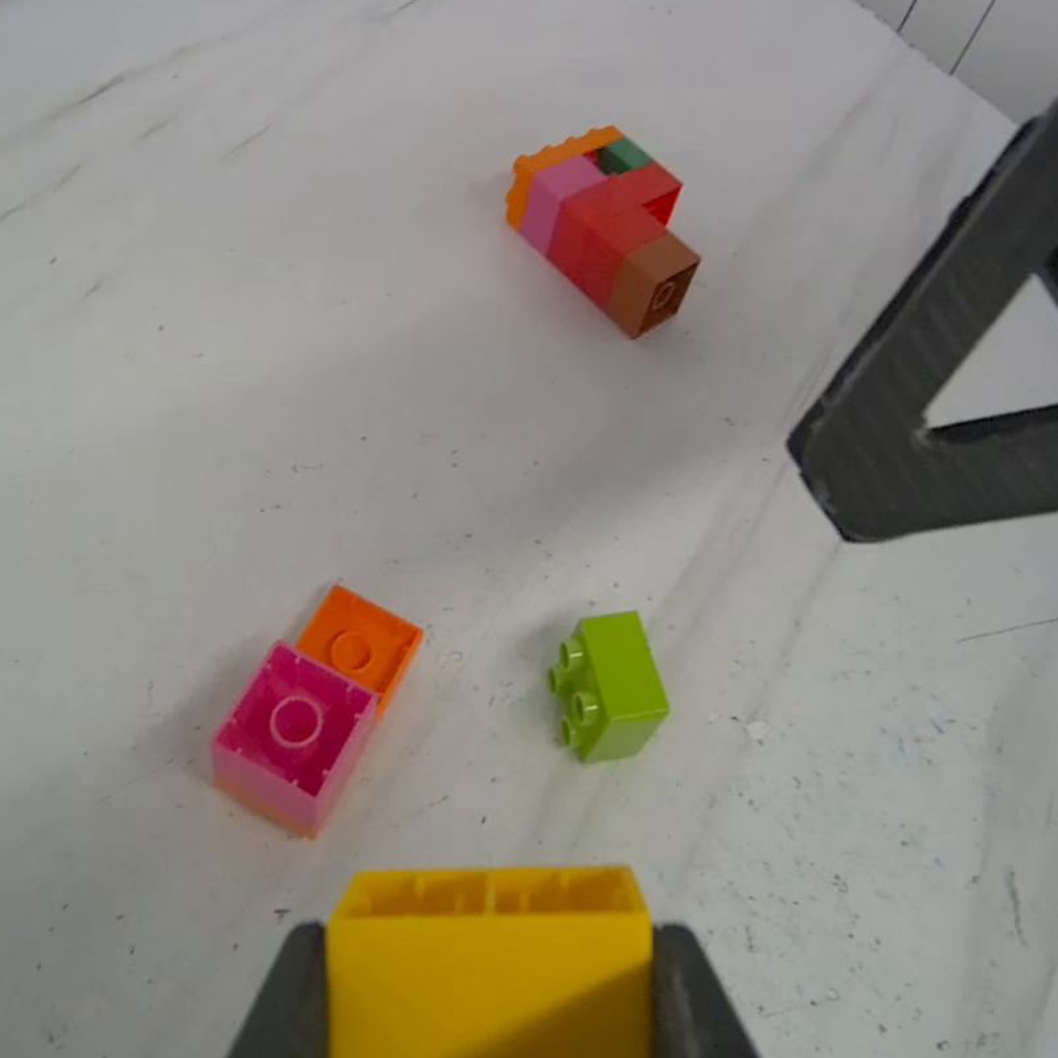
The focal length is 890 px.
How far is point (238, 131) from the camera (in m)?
0.403
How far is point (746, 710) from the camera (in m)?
0.290
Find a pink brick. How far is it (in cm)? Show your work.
Location: (290, 742)
Opposite edges: (235, 707), (352, 771)
Size in pixels = √((352 − 235)² + (771 − 707)²) = 133 px
True size ≈ 3.4 cm
Depth = focal length × true size ÷ size in pixels = 890 × 3.4 ÷ 133 = 22.8 cm
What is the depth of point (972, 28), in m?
0.617
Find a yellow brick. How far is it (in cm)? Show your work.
Location: (484, 968)
Opposite edges: (330, 1025), (650, 1022)
Size in pixels = √((650 − 330)² + (1025 − 1022)²) = 320 px
True size ≈ 2.9 cm
Depth = focal length × true size ÷ size in pixels = 890 × 2.9 ÷ 320 = 8.1 cm
